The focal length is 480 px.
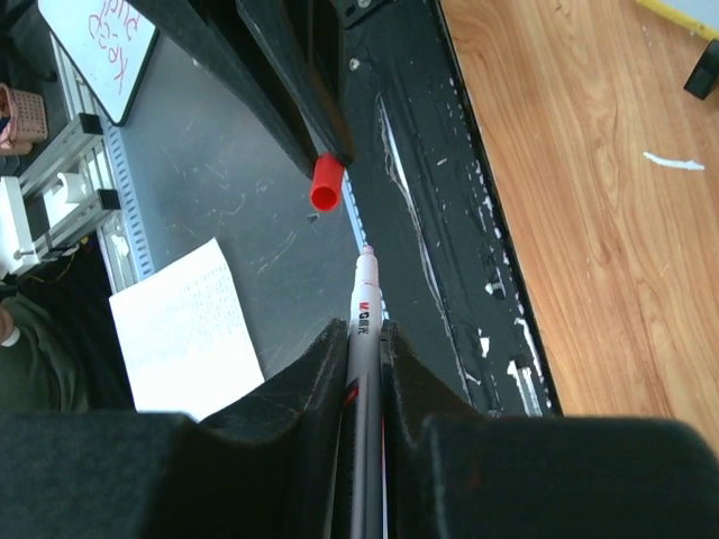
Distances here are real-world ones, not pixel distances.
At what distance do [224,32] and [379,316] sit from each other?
0.124 m

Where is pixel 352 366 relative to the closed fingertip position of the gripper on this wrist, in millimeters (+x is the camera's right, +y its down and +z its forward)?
(-4, 6, -28)

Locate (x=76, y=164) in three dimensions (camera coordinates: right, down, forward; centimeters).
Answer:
(-42.6, -15.9, 74.8)

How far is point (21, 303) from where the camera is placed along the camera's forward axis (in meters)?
0.939

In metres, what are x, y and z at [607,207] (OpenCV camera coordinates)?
(0.161, -0.040, 0.304)

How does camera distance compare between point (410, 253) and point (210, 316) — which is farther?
point (210, 316)

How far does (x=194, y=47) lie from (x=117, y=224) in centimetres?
58.1

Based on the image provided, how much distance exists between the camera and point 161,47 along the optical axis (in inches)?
23.04

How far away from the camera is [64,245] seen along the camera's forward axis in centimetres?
78.9

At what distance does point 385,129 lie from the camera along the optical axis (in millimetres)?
399

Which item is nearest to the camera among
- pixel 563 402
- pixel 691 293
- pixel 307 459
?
pixel 307 459

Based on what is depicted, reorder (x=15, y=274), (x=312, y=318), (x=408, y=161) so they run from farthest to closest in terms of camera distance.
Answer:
(x=15, y=274) > (x=312, y=318) > (x=408, y=161)

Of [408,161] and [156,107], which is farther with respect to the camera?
[156,107]

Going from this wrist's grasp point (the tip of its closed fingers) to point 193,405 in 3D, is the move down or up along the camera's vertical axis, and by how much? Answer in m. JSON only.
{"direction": "down", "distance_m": 0.151}

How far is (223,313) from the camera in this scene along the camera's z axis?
0.559 metres

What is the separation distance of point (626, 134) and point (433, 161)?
0.139 metres

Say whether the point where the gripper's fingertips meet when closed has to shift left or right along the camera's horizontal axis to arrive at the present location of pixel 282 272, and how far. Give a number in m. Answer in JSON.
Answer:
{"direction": "left", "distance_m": 0.079}

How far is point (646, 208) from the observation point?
0.290 meters

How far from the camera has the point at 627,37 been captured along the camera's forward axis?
287mm

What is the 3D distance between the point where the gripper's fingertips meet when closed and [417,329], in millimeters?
258

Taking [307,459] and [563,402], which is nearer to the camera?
[307,459]

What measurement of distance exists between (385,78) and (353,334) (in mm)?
314

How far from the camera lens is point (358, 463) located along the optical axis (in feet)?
0.320

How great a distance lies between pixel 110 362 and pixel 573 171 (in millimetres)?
904

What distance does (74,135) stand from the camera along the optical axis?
70.4 cm

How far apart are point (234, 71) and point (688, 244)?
269mm

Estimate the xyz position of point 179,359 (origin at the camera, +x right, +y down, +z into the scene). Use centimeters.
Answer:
(-22.8, 11.5, 62.5)
